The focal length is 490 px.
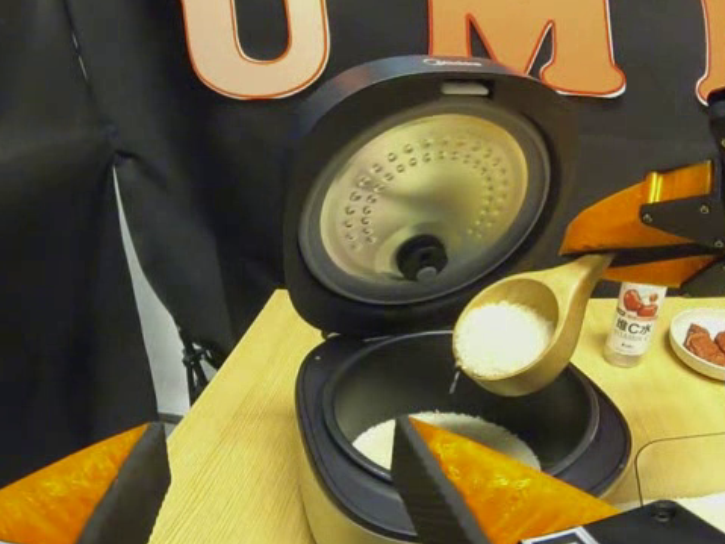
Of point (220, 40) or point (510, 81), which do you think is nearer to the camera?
point (510, 81)

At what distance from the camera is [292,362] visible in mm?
649

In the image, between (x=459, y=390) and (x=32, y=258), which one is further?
(x=32, y=258)

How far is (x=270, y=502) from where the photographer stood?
16.02 inches

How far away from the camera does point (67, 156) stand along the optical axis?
76.1 centimetres

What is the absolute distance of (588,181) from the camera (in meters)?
0.762

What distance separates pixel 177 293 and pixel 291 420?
2.171ft

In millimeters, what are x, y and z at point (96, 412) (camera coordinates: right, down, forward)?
(-571, 374, 916)

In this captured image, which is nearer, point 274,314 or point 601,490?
point 601,490

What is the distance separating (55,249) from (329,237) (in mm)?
668

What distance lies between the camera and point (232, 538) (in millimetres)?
358

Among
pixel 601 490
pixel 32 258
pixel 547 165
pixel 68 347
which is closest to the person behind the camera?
pixel 601 490

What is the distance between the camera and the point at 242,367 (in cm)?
63.3

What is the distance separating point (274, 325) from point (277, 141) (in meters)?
0.380

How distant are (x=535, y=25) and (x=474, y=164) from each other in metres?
0.497

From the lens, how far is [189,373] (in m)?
1.185

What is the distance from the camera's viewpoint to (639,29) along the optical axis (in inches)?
23.80

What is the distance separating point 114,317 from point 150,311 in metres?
0.126

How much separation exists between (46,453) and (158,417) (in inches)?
17.97

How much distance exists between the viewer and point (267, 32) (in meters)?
0.736

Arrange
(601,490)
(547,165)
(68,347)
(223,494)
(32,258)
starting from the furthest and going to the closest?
(68,347) > (32,258) > (223,494) > (547,165) > (601,490)

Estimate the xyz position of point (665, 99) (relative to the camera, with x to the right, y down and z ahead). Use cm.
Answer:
(53.1, -30.2, 65.1)

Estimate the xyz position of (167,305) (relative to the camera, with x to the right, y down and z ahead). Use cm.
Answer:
(-46.3, 9.7, 108.7)
